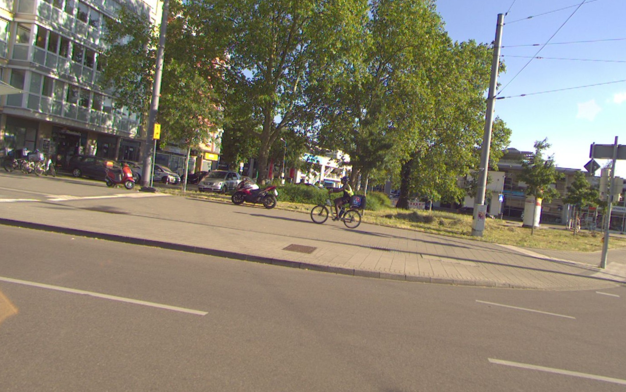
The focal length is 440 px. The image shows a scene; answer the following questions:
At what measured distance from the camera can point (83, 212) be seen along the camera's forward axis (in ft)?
40.8

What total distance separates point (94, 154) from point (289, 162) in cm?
4508

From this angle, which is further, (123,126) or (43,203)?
(123,126)

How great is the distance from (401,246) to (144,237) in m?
7.44

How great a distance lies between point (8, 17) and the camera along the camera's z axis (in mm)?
27898

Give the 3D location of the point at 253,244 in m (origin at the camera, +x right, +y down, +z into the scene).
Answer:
(-1.28, 1.03, 9.99)

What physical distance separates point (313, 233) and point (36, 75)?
23.8m

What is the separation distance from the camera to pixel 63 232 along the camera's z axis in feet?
29.8

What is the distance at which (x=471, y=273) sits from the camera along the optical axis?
9.82 metres

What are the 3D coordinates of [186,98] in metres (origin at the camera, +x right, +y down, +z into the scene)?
(-7.22, -5.44, 26.35)

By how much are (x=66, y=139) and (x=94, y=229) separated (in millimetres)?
29519

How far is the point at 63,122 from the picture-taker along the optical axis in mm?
31219

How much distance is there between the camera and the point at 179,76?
25501mm

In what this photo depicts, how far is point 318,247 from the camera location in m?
10.9

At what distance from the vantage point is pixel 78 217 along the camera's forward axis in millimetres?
11000

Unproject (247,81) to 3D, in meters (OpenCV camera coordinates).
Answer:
(-4.57, -7.75, 31.75)

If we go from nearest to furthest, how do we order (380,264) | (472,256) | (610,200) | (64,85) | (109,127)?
(380,264) → (472,256) → (610,200) → (64,85) → (109,127)

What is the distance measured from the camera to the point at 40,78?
95.3ft

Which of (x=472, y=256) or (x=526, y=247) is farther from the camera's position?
(x=526, y=247)

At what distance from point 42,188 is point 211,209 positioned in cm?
640

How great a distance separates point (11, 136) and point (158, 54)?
12.6 m

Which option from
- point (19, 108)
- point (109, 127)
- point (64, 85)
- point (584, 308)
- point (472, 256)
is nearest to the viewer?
point (584, 308)
